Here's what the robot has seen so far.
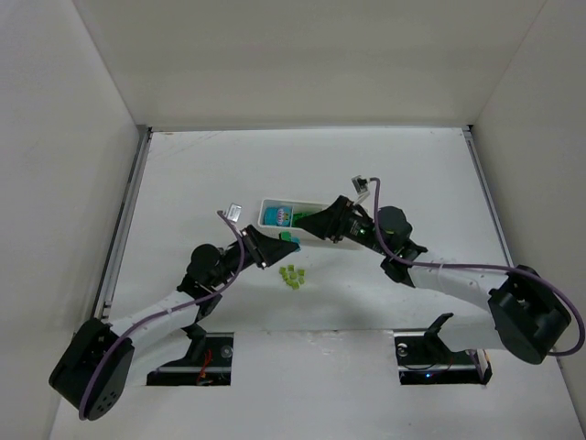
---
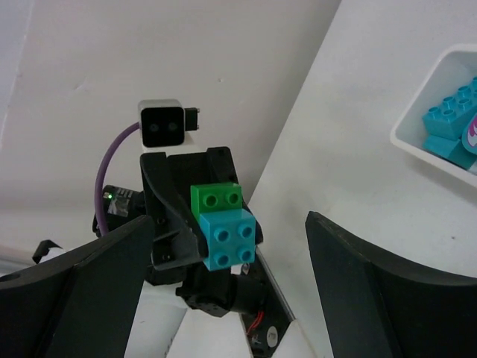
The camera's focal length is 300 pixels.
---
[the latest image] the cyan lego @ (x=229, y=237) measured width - 1.2 inches
